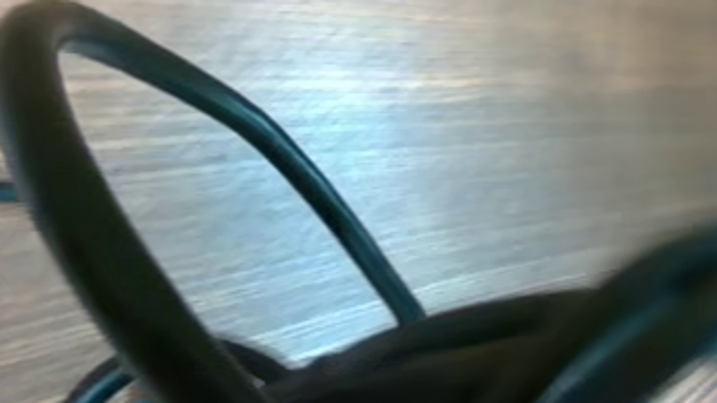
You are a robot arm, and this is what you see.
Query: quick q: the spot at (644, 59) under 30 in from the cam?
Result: yes
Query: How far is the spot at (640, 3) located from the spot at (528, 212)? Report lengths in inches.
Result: 6.3 in
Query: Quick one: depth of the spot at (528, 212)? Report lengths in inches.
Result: 14.8 in
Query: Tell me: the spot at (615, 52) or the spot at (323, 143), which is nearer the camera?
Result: the spot at (323, 143)
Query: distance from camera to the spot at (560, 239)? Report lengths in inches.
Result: 15.7 in
